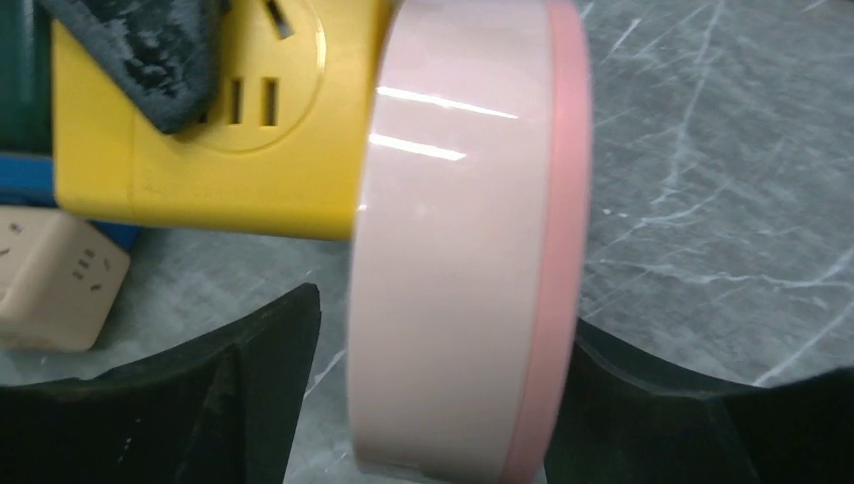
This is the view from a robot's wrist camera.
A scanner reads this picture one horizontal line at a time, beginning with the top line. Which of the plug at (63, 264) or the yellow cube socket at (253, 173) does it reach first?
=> The yellow cube socket
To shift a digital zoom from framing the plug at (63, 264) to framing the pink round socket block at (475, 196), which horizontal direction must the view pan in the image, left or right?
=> Right
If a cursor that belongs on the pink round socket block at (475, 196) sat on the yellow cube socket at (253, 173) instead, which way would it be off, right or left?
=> Left
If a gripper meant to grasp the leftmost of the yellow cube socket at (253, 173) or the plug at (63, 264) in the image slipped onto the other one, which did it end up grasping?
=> The yellow cube socket
